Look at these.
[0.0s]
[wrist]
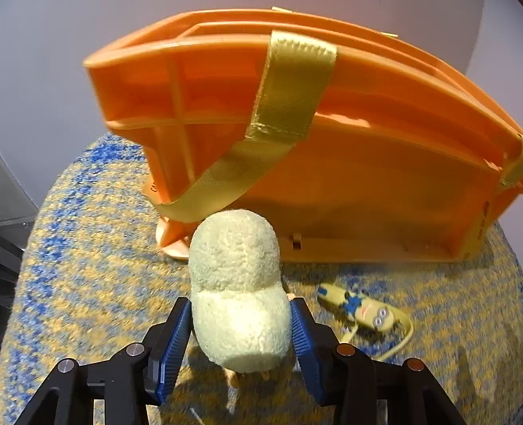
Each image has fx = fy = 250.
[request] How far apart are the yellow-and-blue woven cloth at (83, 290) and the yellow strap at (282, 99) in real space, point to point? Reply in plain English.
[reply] 7 in
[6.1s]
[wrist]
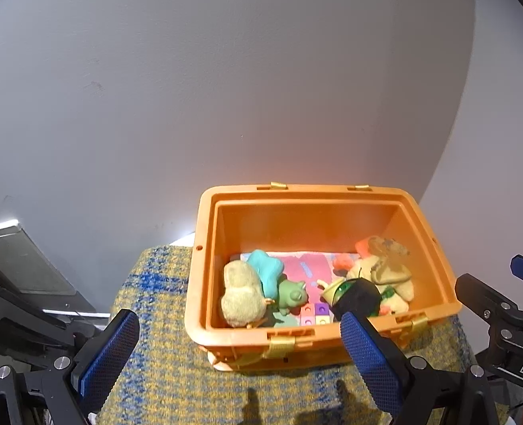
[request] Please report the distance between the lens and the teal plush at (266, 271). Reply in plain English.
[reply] 12 in or so.
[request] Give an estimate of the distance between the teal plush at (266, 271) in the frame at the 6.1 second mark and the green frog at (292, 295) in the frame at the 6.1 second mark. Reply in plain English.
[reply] Roughly 2 in.
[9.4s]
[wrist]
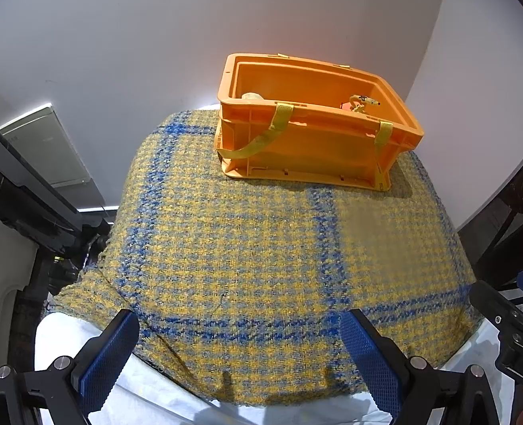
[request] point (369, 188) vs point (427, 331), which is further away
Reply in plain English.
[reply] Point (369, 188) is the more distant one.
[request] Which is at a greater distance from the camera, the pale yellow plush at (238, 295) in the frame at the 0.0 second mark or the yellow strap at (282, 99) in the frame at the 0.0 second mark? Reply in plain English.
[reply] The pale yellow plush is more distant.
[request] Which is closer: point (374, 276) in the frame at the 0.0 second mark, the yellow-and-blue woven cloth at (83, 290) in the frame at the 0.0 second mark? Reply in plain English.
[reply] Closer: the yellow-and-blue woven cloth at (83, 290) in the frame at the 0.0 second mark
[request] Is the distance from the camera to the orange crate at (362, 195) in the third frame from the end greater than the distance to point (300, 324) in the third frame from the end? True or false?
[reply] true
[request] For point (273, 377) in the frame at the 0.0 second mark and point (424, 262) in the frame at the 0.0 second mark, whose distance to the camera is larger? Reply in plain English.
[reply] The farther one is point (424, 262) in the frame at the 0.0 second mark.
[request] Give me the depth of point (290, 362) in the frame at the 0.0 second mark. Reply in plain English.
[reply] Point (290, 362) in the frame at the 0.0 second mark sits about 5 in away.
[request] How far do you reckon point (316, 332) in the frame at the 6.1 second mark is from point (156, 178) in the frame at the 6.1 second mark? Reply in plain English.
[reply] roughly 11 in
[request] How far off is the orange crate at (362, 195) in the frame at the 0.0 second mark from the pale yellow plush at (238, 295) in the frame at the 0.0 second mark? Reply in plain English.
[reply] About 3 in.
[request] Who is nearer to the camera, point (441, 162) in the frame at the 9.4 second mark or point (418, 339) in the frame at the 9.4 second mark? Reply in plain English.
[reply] Closer: point (418, 339) in the frame at the 9.4 second mark
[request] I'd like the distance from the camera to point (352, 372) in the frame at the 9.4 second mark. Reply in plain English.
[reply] Looks like 8 in.
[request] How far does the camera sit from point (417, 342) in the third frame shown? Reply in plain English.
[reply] I'd estimate 9 in.
